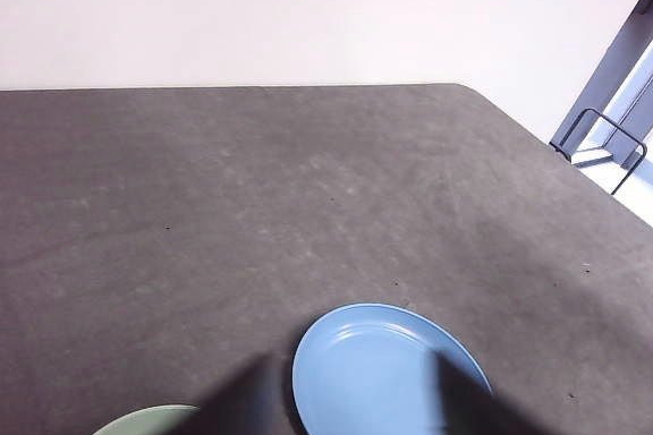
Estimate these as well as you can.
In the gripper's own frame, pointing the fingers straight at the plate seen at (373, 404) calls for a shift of 18 millimetres right and 235 millimetres down.
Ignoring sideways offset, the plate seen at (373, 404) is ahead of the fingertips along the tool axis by 286 millimetres.
